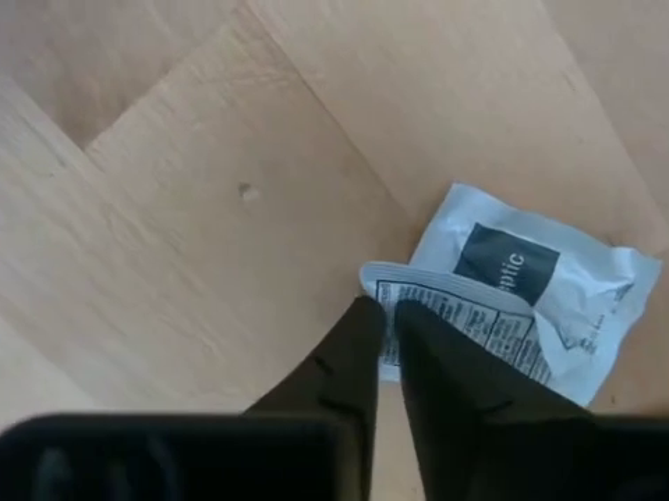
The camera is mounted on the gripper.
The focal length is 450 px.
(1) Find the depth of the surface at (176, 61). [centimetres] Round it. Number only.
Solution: 9
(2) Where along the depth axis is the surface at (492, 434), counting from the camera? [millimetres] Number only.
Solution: 60
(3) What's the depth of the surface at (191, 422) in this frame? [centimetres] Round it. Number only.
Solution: 4
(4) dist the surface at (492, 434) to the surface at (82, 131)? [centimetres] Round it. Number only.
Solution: 10
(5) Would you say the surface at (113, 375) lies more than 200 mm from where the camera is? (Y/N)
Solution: N.
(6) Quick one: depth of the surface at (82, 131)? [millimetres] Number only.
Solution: 99
